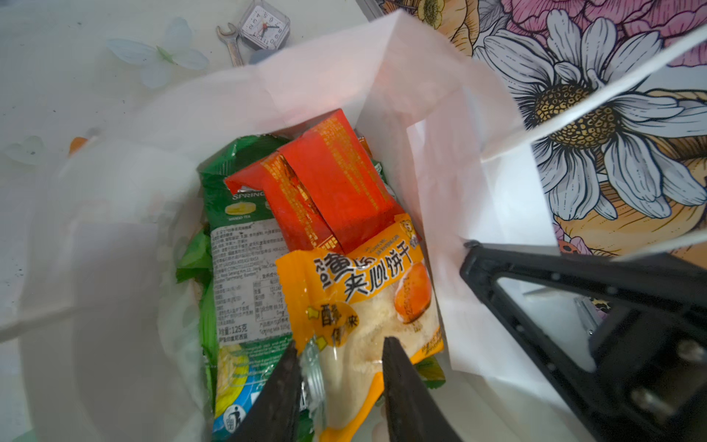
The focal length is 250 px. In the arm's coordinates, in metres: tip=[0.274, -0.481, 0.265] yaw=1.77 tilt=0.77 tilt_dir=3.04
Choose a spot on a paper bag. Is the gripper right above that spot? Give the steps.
Paper bag: at (382, 76)
Where the gripper would land: (338, 352)
Offset right in the picture ≈ 0.024 m
Offset up in the picture ≈ 0.127 m
Picture right, in the arm's axes = (cos(yaw), sin(yaw)) = (cos(1.77), sin(1.77)) = (-0.198, 0.980)
Picture up, in the arm's axes = (-sin(yaw), cos(yaw)) = (-0.980, -0.198)
Move = offset right × picture right + offset up × picture up = 0.024 × (-0.198, 0.980) + 0.127 × (-0.980, -0.198) = (-0.129, -0.002) m
Goal = tip + move = (0.274, -0.481) + (-0.129, -0.002) = (0.145, -0.483) m
Distance to move = √((-0.129)² + (-0.002)²) = 0.129 m
Lined up (within 0.02 m)? 0.129 ≥ 0.02, so no
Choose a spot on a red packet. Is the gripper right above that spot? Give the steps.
Red packet: at (332, 179)
Where the gripper would land: (338, 352)
Offset right in the picture ≈ 0.003 m
Offset up in the picture ≈ 0.079 m
Picture right, in the arm's axes = (cos(yaw), sin(yaw)) = (cos(1.77), sin(1.77)) = (-0.198, 0.980)
Picture up, in the arm's axes = (-sin(yaw), cos(yaw)) = (-0.980, -0.198)
Move = offset right × picture right + offset up × picture up = 0.003 × (-0.198, 0.980) + 0.079 × (-0.980, -0.198) = (-0.078, -0.013) m
Goal = tip + move = (0.274, -0.481) + (-0.078, -0.013) = (0.196, -0.494) m
Distance to move = √((-0.078)² + (-0.013)²) = 0.079 m
Lined up (within 0.02 m)? 0.079 ≥ 0.02, so no
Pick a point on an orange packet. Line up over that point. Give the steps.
Orange packet: at (363, 291)
Where the gripper would land: (338, 352)
Offset right in the picture ≈ 0.014 m
Offset up in the picture ≈ 0.022 m
Picture right, in the arm's axes = (cos(yaw), sin(yaw)) = (cos(1.77), sin(1.77)) = (-0.198, 0.980)
Picture up, in the arm's axes = (-sin(yaw), cos(yaw)) = (-0.980, -0.198)
Move = offset right × picture right + offset up × picture up = 0.014 × (-0.198, 0.980) + 0.022 × (-0.980, -0.198) = (-0.024, 0.009) m
Goal = tip + move = (0.274, -0.481) + (-0.024, 0.009) = (0.250, -0.472) m
Distance to move = √((-0.024)² + 0.009²) = 0.026 m
Lined up to begin with (within 0.02 m)? 0.026 ≥ 0.02, so no
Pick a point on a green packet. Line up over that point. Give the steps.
Green packet: at (245, 245)
Where the gripper would land: (338, 352)
Offset right in the picture ≈ -0.043 m
Offset up in the picture ≈ 0.044 m
Picture right, in the arm's axes = (cos(yaw), sin(yaw)) = (cos(1.77), sin(1.77)) = (-0.198, 0.980)
Picture up, in the arm's axes = (-sin(yaw), cos(yaw)) = (-0.980, -0.198)
Move = offset right × picture right + offset up × picture up = -0.043 × (-0.198, 0.980) + 0.044 × (-0.980, -0.198) = (-0.035, -0.051) m
Goal = tip + move = (0.274, -0.481) + (-0.035, -0.051) = (0.239, -0.532) m
Distance to move = √((-0.035)² + (-0.051)²) = 0.062 m
Lined up to begin with (within 0.02 m)? 0.062 ≥ 0.02, so no
